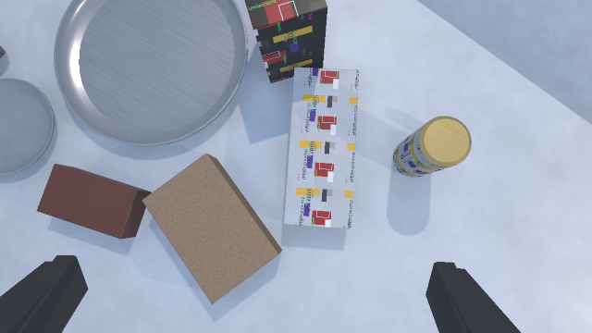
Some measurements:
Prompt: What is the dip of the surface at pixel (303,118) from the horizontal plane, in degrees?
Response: 0

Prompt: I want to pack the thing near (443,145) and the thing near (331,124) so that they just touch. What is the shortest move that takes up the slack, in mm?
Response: 56

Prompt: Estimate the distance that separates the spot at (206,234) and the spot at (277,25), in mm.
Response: 253

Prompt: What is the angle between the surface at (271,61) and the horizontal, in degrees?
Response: 90

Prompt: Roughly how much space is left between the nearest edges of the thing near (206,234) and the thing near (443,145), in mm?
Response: 188

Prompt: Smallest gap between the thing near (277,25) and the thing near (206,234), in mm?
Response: 129

